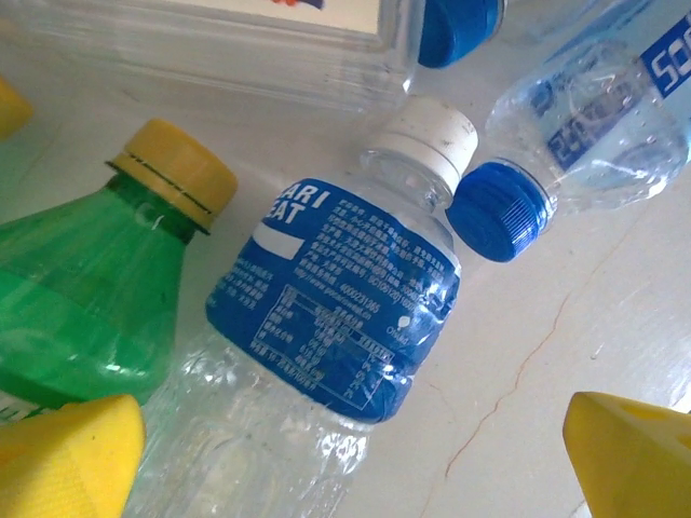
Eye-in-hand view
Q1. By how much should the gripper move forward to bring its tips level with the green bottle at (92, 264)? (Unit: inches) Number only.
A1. 0.8

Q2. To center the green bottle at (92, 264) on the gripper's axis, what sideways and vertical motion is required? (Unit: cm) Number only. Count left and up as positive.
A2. [+6.2, +2.7]

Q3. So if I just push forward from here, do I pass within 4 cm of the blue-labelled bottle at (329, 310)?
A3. yes

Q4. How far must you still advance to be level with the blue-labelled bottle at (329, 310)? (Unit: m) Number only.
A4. 0.015

